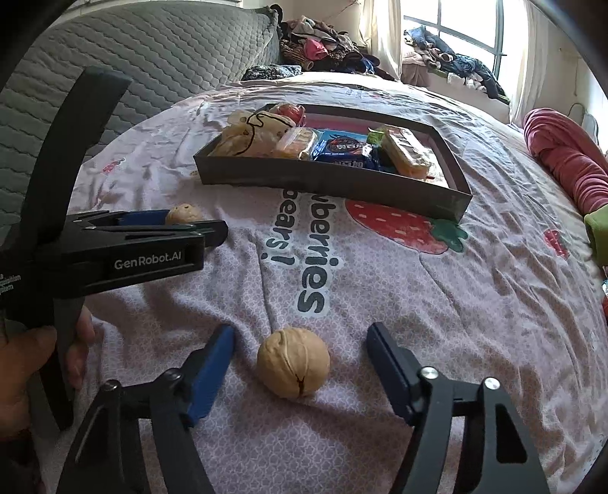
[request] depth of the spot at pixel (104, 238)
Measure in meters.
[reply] about 0.074 m
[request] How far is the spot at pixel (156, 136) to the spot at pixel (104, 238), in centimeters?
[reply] about 44.8 cm
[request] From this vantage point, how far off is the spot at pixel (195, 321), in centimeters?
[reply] about 12.6 cm
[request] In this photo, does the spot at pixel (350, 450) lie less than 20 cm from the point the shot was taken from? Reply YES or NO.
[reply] YES
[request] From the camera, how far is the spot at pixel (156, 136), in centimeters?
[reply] about 36.6 cm
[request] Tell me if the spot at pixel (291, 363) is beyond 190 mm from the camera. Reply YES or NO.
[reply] NO
